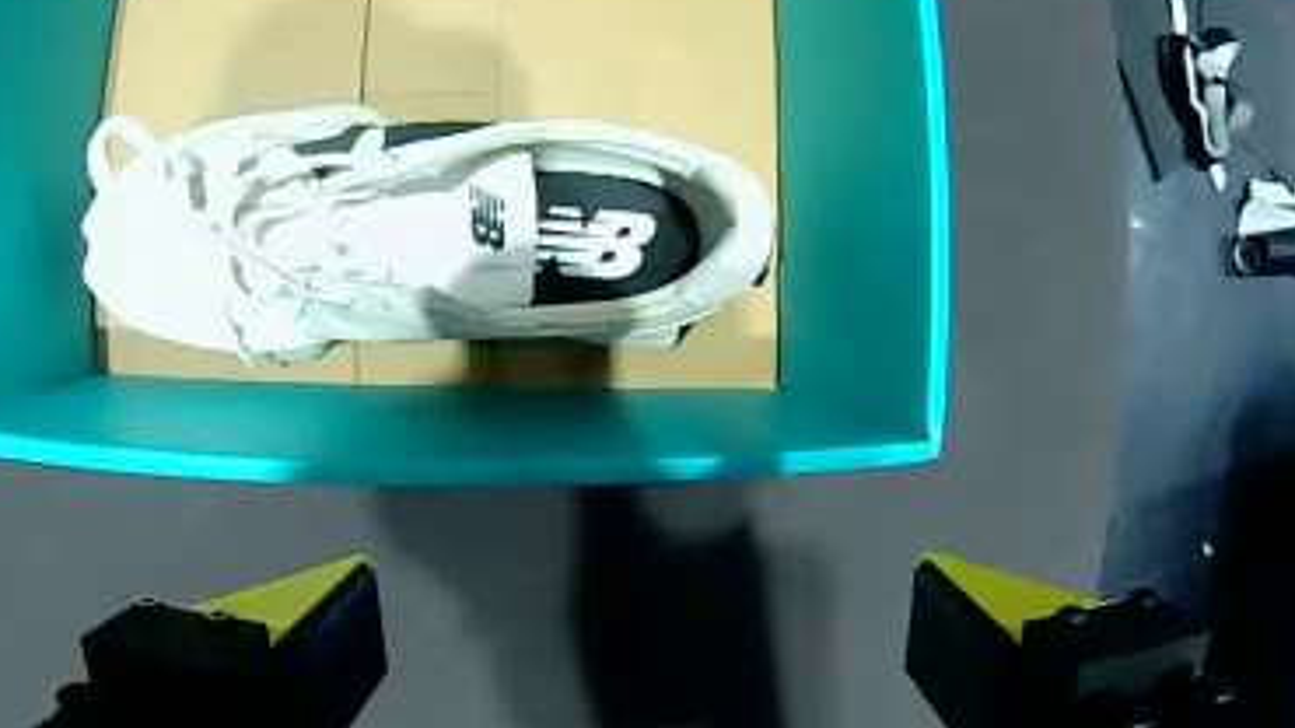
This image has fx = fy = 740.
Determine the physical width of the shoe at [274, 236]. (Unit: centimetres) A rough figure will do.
7 cm.
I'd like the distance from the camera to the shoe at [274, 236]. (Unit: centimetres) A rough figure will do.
25 cm.
